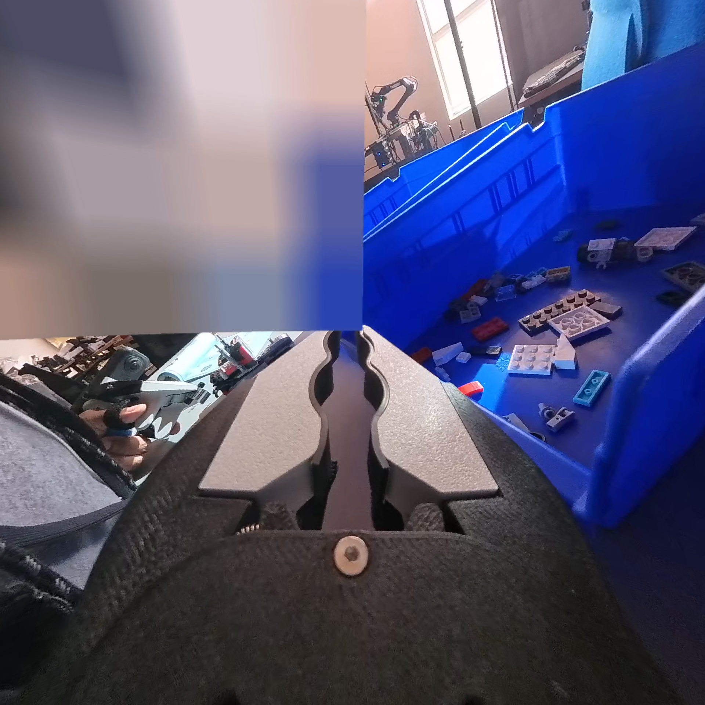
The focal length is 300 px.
The surface at (36, 374) closer than 1000 millimeters to the lens? -> No.
How far is the surface at (586, 141) from me, looking through this camera? Give it in millimeters. Just the number. -> 265
Depth order question: does the surface at (51, 562) come after the surface at (277, 488) going away from the camera? -> Yes.
What is the Euclidean distance between the surface at (51, 562) and the surface at (277, 488)? Give it in millimeters. Just the number. -> 239
What depth does the camera see the surface at (624, 429) at? Give it in millimeters. Just the number. -> 67
What's the camera depth reading for the surface at (679, 606)? Give it in millimeters. Just the number. -> 98
The surface at (506, 242) — depth? Give it in millimeters. Just the number. -> 291
